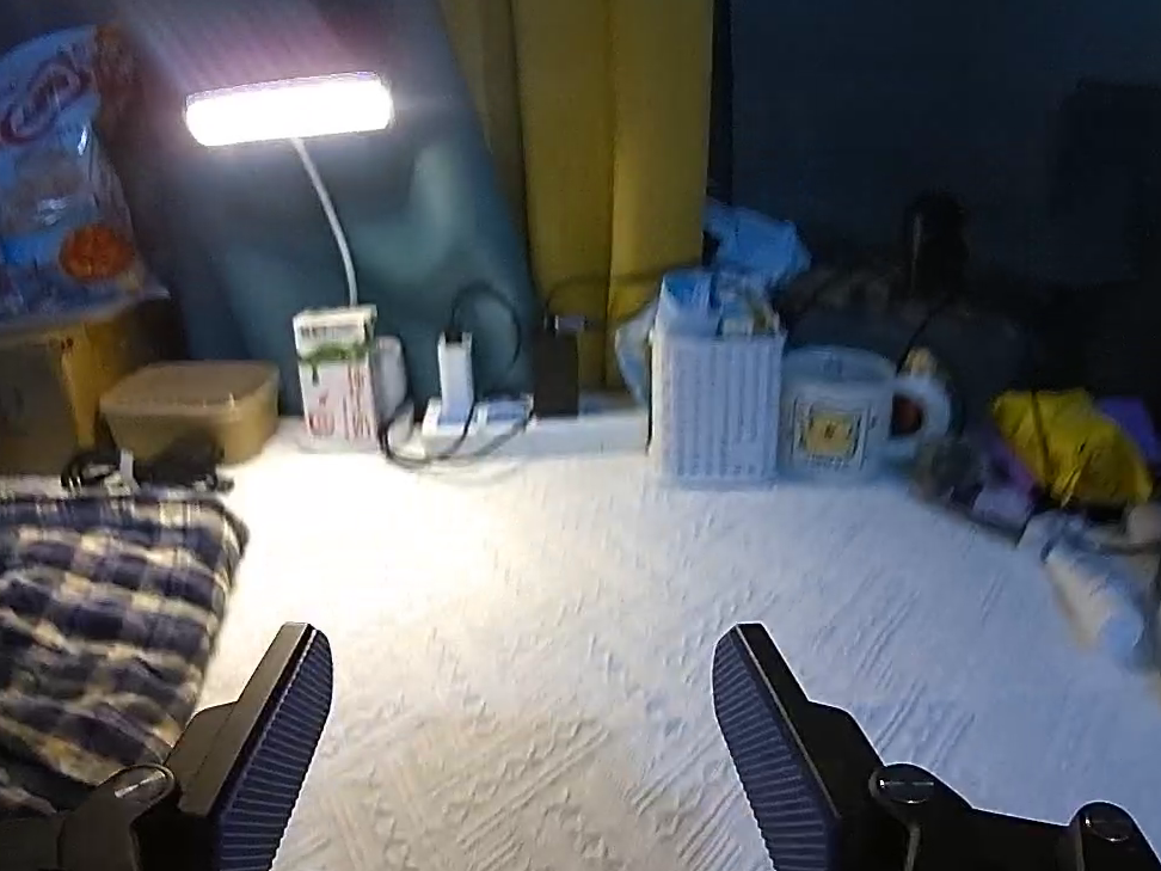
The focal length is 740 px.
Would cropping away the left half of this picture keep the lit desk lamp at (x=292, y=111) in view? No
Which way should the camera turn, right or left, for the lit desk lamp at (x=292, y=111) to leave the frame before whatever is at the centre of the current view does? Right
